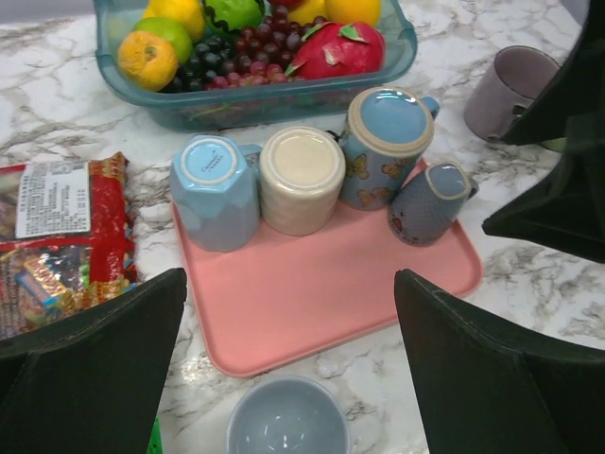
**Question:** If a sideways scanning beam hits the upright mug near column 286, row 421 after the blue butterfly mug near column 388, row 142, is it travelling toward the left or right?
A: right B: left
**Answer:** B: left

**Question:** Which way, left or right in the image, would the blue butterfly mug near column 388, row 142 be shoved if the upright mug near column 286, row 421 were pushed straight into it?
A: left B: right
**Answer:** B: right

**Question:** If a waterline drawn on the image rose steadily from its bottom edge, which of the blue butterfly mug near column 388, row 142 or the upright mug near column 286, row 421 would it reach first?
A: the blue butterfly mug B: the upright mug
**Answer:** B: the upright mug

